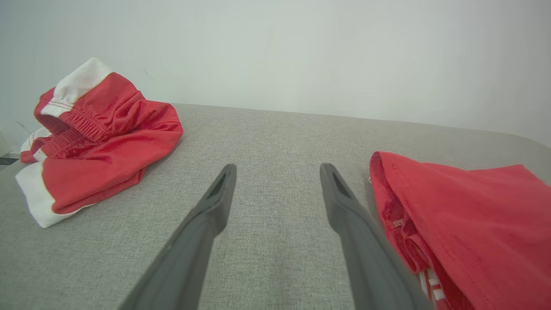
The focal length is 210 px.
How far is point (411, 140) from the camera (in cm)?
36.2
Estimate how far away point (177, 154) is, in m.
0.272
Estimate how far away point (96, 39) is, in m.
0.503
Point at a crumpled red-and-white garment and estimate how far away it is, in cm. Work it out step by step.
Pixel: (103, 141)
Endpoints: (49, 90), (123, 190)
Apparent span = √((123 − 49)² + (190 − 90)²) = 124 px
Real span ≈ 12.8 cm
Depth = focal length × real span / apparent span = 210 × 12.8 / 124 = 21.7 cm
